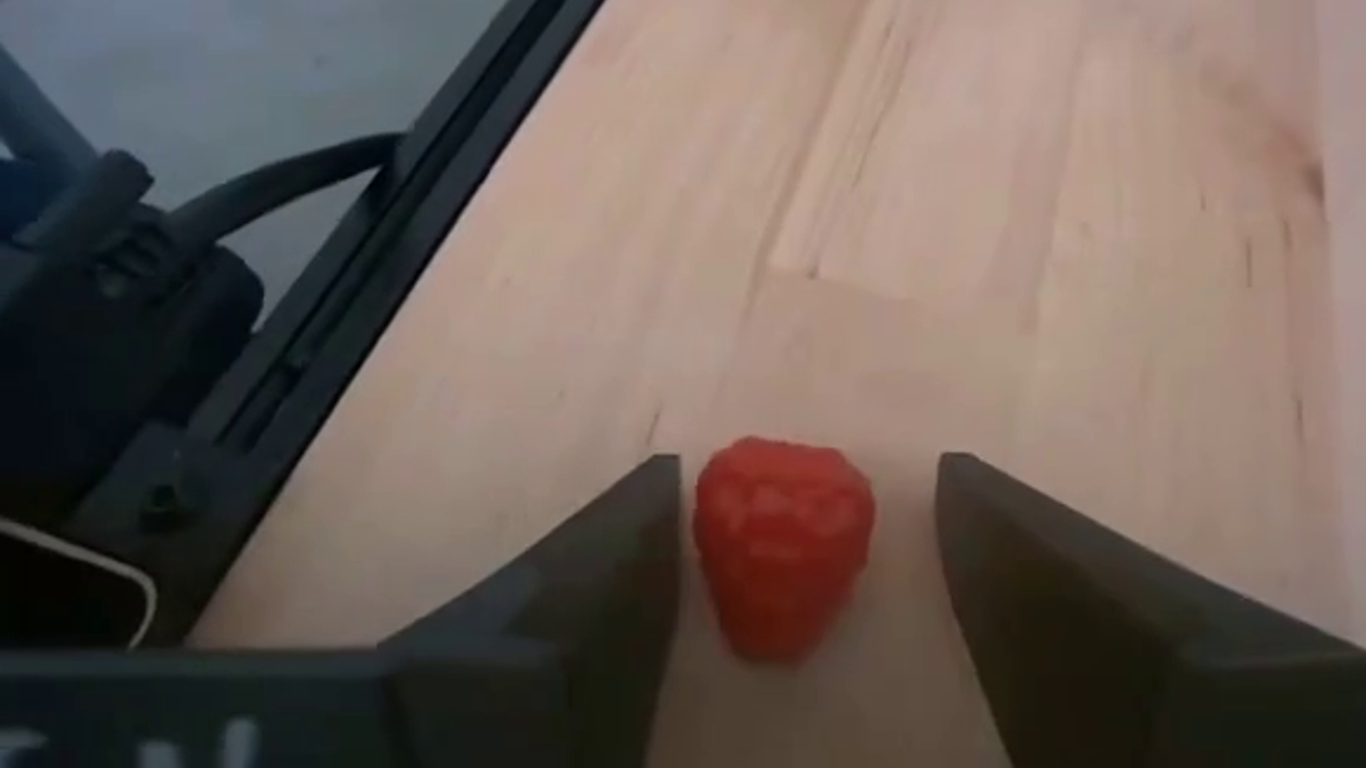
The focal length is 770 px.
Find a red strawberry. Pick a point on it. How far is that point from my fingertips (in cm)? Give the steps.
Where the fingertips would meet: pixel (821, 477), depth ~ 10.9 cm
Red strawberry: pixel (783, 543), depth ~ 8.2 cm
Forward = object depth - fingertip depth = 8.2 - 10.9 = -2.7 cm
Right of the fingertips ~ -0.7 cm
Down from the fingertips ~ 0.2 cm
Straight-line distance = sqrt(forward**2 + right**2 + down**2) = sqrt((-2.7)**2 + (-0.7)**2 + 0.2**2) = 2.8 cm
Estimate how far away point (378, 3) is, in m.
0.14
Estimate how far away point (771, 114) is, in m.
0.13
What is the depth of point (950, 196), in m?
0.12
